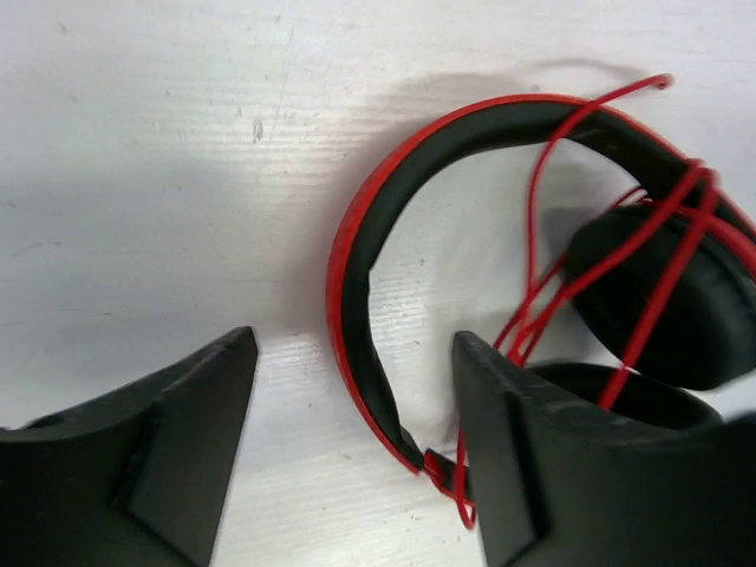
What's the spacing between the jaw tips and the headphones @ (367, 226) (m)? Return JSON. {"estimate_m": 0.048}
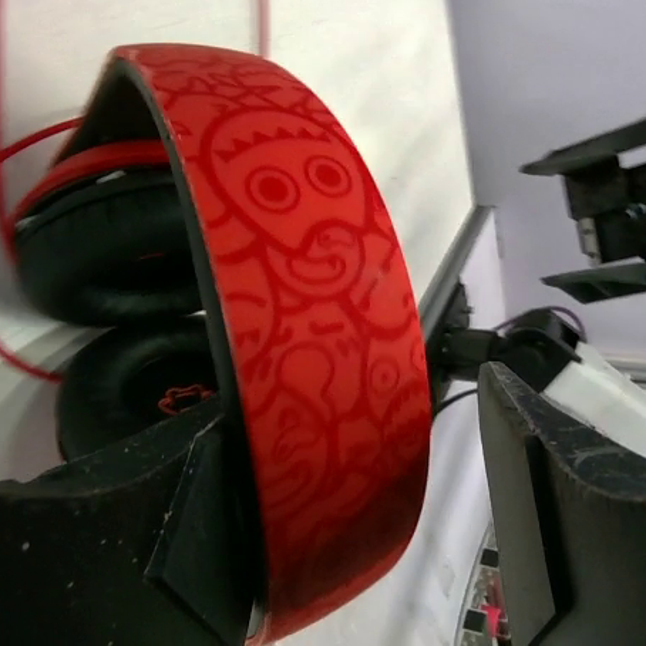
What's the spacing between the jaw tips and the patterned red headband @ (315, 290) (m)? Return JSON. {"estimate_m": 0.062}
